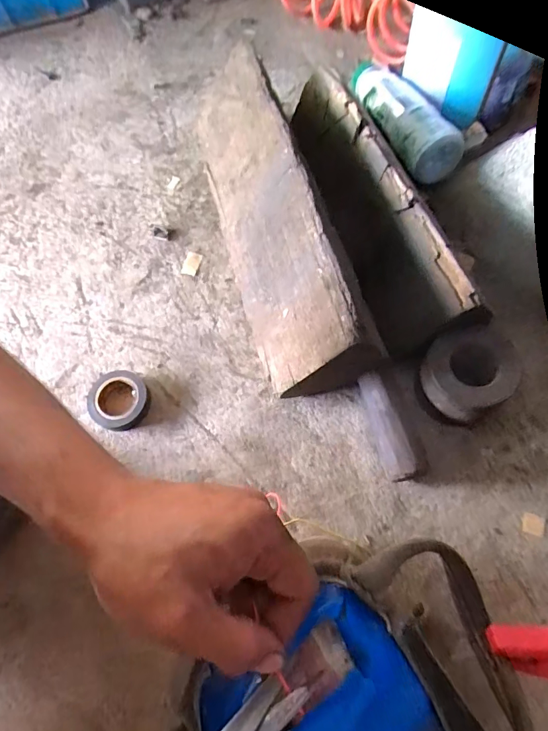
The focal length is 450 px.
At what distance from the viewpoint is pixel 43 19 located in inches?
30.22

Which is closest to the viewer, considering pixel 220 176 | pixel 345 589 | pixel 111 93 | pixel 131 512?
pixel 131 512

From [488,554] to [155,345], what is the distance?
1.260ft

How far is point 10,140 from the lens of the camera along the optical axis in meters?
0.626

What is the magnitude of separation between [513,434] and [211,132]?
497mm

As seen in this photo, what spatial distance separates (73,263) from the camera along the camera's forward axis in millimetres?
538

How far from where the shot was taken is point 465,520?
409mm

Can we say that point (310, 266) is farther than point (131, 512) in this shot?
Yes

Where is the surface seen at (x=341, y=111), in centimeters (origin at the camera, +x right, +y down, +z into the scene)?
(7.8, -29.1, 51.1)

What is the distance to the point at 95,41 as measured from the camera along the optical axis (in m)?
0.716

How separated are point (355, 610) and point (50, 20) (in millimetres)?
982

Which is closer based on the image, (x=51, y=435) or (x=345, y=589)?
(x=51, y=435)

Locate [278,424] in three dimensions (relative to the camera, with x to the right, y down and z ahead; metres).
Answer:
(0.004, 0.059, 0.447)

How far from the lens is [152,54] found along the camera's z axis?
0.749 metres

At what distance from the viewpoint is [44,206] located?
0.571m

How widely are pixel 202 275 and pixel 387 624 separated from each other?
0.401m

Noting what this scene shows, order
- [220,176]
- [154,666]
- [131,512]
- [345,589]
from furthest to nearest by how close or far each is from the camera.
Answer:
[220,176]
[154,666]
[345,589]
[131,512]

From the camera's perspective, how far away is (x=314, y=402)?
0.455 metres

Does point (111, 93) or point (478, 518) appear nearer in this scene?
point (478, 518)

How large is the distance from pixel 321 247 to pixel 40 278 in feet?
1.140

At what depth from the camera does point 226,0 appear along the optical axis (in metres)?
0.963

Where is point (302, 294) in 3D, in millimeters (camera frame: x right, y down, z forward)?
(26, -67, 418)

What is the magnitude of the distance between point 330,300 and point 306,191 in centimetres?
11.5
